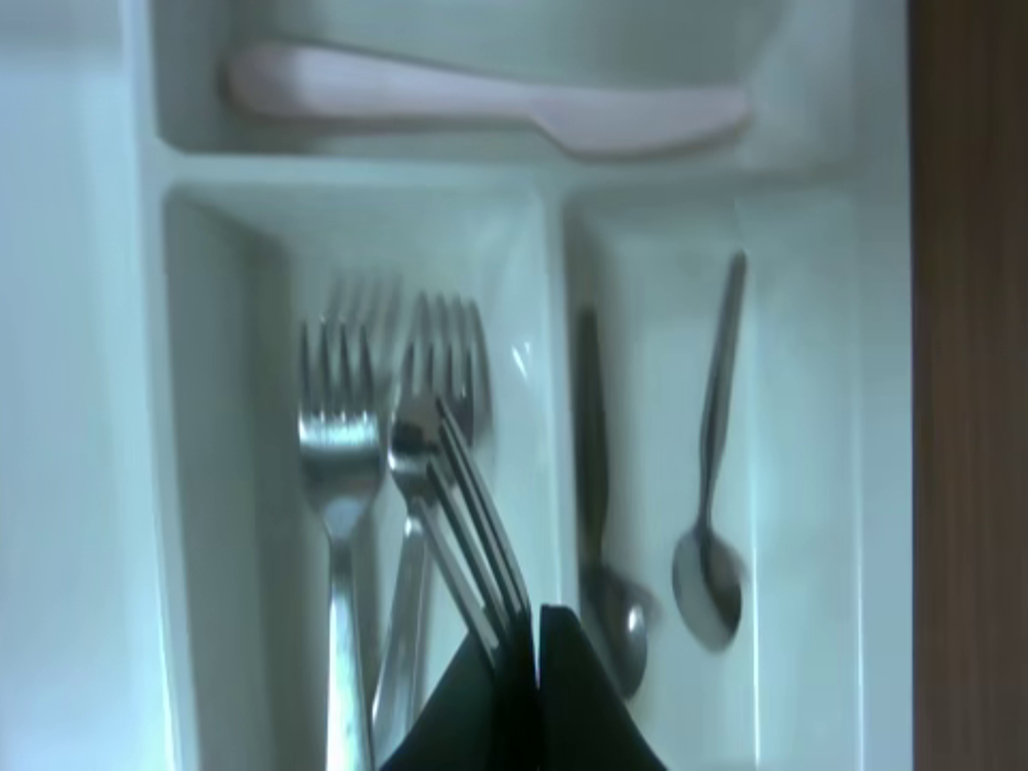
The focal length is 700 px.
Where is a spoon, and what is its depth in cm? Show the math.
Location: (617, 598)
Opposite edges: (578, 338), (629, 696)
Size in the image = √((629 - 578)² + (696 - 338)²) = 362 px
Actual size ≈ 12.5 cm
Distance from the camera = focal length × actual size / size in the image = 700 × 12.5 / 362 = 24.2 cm
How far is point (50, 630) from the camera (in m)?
0.209
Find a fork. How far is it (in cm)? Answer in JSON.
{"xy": [337, 420], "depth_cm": 22.7}
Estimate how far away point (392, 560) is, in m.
0.233
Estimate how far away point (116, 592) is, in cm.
21.3
